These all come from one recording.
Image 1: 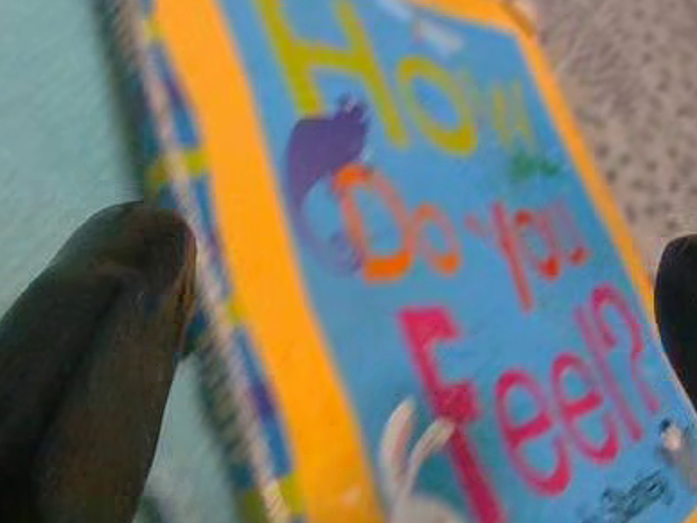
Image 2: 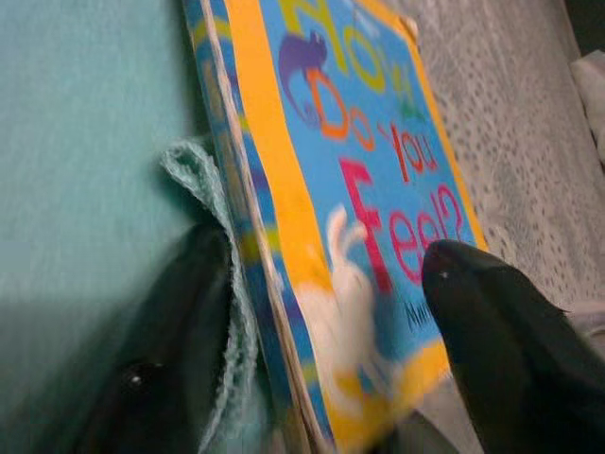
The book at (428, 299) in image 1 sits 158 millimetres from the camera.
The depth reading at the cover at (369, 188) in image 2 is 138 millimetres.
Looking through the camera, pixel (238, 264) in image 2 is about 92 millimetres away.
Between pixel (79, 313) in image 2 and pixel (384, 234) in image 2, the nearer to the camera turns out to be pixel (79, 313) in image 2.
